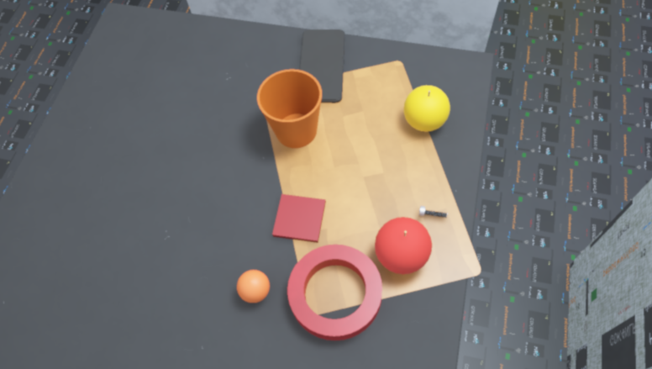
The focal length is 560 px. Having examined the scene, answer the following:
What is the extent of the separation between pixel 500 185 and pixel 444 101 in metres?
0.934

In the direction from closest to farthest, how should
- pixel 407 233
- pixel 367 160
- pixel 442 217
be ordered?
pixel 407 233
pixel 442 217
pixel 367 160

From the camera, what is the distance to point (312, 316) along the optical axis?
2.169 feet

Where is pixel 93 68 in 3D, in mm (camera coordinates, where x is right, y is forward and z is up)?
(-372, 897, 186)

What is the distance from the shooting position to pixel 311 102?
79.1 centimetres

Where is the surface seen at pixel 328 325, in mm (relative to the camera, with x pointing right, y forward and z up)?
(3, 655, -166)

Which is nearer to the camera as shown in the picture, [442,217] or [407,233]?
[407,233]

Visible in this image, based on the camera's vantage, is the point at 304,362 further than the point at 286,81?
No

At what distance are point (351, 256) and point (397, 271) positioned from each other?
6.1 centimetres

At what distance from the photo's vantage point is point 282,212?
747mm

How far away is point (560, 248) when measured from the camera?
1519 mm

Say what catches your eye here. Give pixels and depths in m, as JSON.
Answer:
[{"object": "bolt", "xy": [431, 213], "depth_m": 0.729}, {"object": "ball", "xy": [253, 286], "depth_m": 0.668}, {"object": "phone", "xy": [324, 60], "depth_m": 0.864}, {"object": "cup", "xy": [291, 104], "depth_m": 0.809}]

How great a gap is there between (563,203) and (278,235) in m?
1.124

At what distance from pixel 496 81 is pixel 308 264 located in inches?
51.75

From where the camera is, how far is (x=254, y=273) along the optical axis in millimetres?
678

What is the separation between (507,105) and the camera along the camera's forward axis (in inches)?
68.88

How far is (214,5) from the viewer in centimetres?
126.9

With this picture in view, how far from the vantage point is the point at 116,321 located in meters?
0.698
